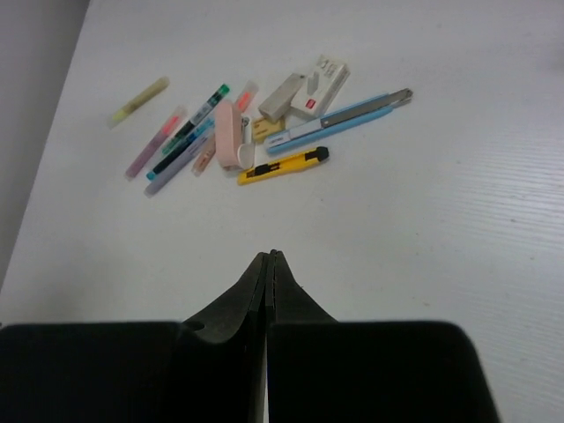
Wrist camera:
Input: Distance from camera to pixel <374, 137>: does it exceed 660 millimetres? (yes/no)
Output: no
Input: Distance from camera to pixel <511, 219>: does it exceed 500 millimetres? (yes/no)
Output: no
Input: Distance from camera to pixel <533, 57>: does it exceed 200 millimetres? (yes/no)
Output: yes
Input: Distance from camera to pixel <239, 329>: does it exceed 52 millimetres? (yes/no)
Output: yes
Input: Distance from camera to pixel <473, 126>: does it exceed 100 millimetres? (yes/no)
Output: yes
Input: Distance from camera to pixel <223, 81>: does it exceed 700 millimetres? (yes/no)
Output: no
